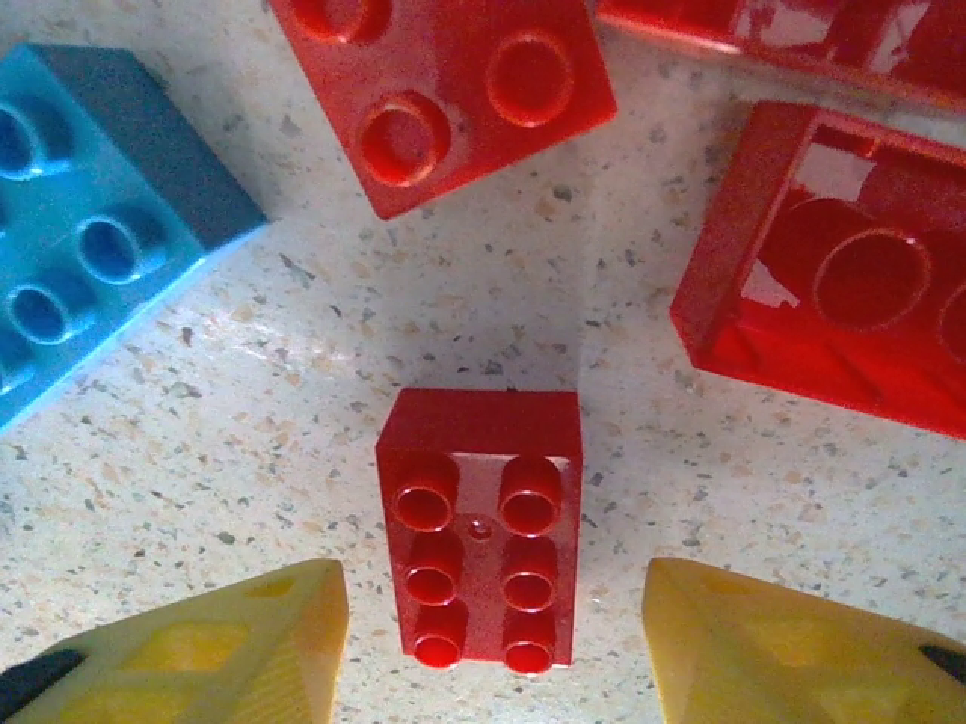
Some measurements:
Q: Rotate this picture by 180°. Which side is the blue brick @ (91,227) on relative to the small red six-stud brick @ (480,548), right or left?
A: right
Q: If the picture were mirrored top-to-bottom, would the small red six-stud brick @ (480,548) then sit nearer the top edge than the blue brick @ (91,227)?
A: yes
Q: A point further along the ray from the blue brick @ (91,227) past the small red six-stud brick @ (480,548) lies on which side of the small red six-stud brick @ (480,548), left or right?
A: right
